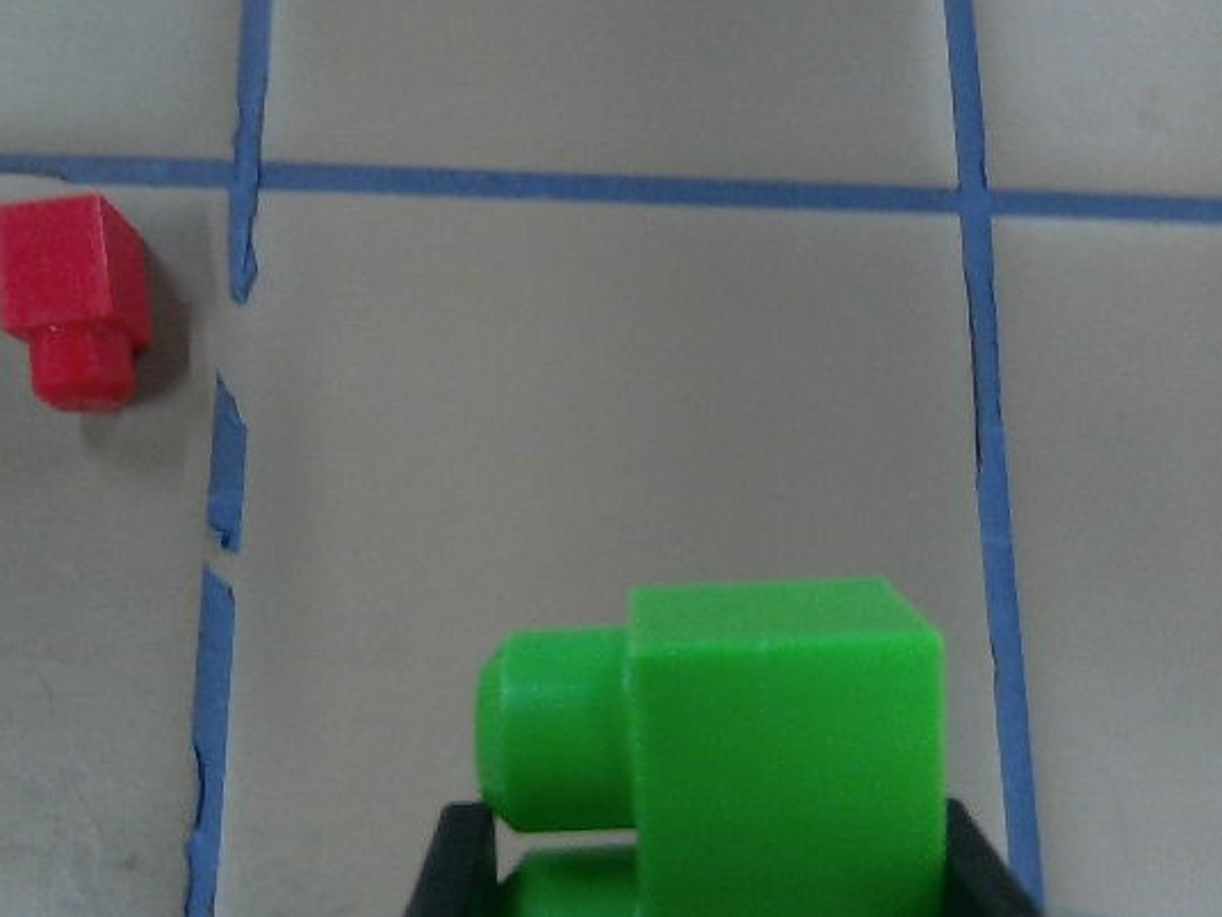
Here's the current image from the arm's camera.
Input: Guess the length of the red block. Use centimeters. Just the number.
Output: 5.9
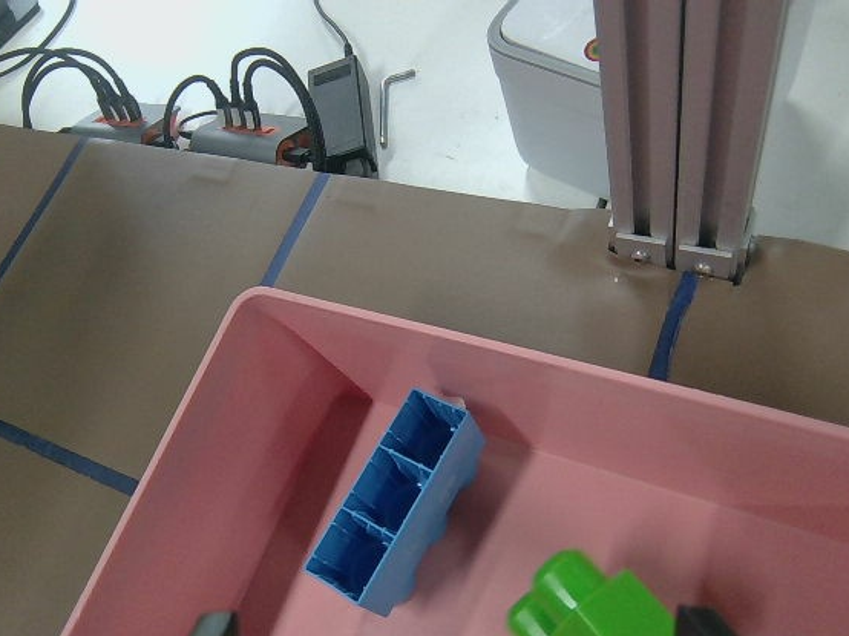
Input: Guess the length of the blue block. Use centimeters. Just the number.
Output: 9.7
